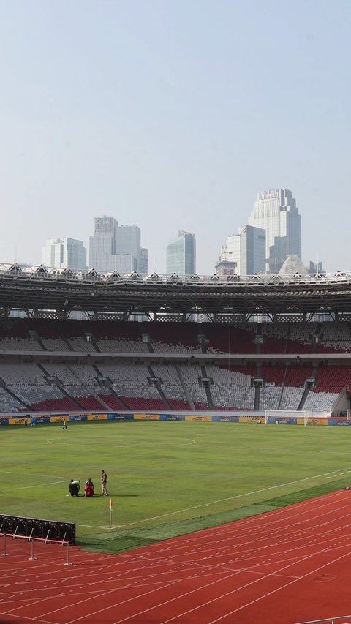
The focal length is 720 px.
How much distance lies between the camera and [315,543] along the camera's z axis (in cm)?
2719

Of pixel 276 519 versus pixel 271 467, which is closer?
pixel 276 519

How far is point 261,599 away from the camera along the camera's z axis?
66.9ft

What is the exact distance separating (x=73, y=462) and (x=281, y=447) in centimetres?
1996

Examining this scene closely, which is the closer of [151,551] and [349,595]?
[349,595]

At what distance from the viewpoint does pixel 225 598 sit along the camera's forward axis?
808 inches

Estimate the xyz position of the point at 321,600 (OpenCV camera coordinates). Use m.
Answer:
(4.08, 8.08, 20.19)

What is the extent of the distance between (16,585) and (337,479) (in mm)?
26117

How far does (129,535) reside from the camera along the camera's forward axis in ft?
94.4

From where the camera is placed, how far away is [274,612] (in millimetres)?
19328

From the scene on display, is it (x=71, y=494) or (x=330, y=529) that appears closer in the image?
(x=330, y=529)

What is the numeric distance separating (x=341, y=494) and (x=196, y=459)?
17.7 meters

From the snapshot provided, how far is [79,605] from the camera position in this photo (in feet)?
65.2

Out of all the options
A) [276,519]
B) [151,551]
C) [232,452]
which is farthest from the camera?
[232,452]

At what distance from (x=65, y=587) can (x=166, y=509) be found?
13225 mm

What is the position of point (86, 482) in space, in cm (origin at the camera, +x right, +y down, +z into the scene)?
(-490, 939, 3975)

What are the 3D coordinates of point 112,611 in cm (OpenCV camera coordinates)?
(-168, 803, 1938)

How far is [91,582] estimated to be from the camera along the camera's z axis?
72.0ft

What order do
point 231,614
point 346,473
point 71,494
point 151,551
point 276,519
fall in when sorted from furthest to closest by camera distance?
point 346,473 > point 71,494 > point 276,519 > point 151,551 > point 231,614

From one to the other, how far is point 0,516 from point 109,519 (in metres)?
5.51

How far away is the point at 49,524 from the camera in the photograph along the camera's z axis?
27359 mm

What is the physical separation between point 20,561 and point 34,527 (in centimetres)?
304

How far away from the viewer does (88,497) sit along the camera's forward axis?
37.5 meters
